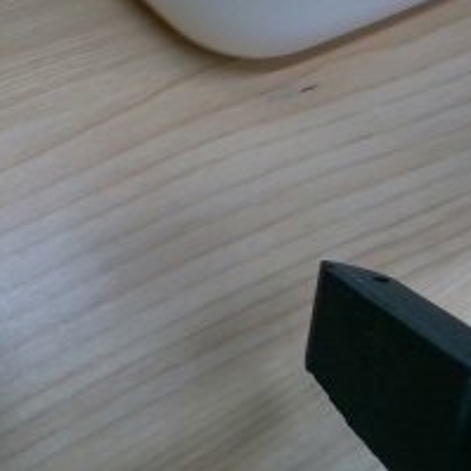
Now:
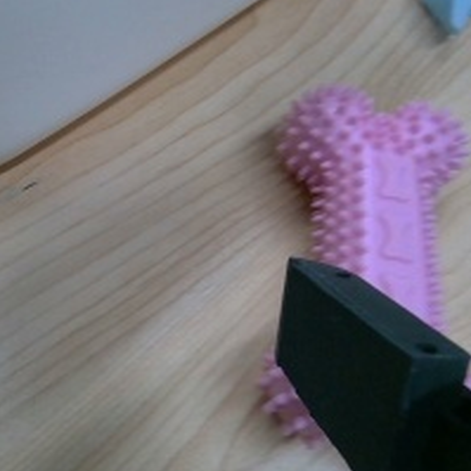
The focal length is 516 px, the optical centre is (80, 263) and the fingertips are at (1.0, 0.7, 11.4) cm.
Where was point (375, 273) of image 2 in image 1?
out of view
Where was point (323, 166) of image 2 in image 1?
out of view
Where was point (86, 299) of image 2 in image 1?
[383, 217]
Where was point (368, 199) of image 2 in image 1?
out of view
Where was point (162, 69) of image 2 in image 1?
out of view
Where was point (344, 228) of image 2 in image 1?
out of view
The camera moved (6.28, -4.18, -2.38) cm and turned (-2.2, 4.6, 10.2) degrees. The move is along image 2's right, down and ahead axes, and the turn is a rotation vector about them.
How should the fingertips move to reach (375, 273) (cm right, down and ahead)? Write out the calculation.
Match in image 1: out of view, so can't triangulate
Depth: about 13.9 cm
Right of the camera = (x - centre x) * depth / focal length = (375 - 80) * 13.9 / 516 = 7.9 cm
Down from the camera = (y - centre y) * depth / focal length = (273 - 263) * 13.9 / 516 = 0.3 cm
From the fingertips = (right, down, depth) - fingertips = (7.9, 0.3, 13.9) - (1.0, 0.7, 11.4) = (6.9, -0.4, 2.5) cm
Is that point where the fingertips would close? no
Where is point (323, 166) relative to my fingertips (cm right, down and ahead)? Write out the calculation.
Match in image 1: out of view, so can't triangulate
Depth: about 16.4 cm
Right of the camera = (x - centre x) * depth / focal length = (323 - 80) * 16.4 / 516 = 7.7 cm
Down from the camera = (y - centre y) * depth / focal length = (166 - 263) * 16.4 / 516 = -3.1 cm
From the fingertips = (right, down, depth) - fingertips = (7.7, -3.1, 16.4) - (1.0, 0.7, 11.4) = (6.7, -3.8, 5.0) cm
Is that point where the fingertips would close? no
